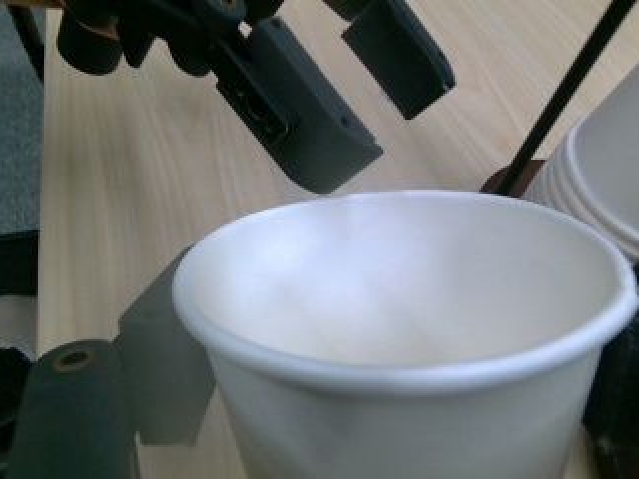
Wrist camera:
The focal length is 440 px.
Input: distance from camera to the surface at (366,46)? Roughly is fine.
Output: Estimated at 15 cm.
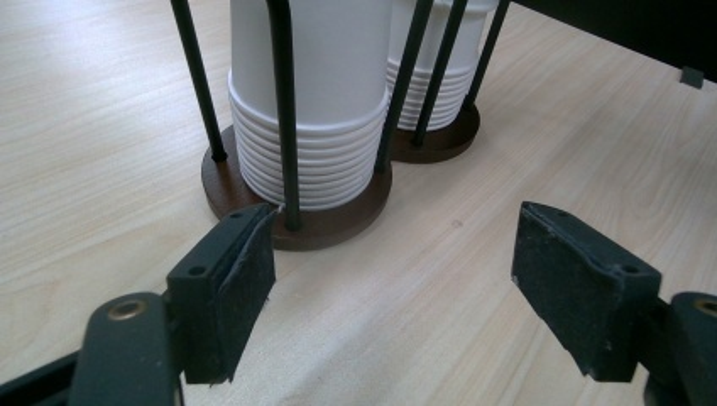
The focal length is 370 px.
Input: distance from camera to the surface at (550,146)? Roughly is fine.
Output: Estimated at 28 cm.
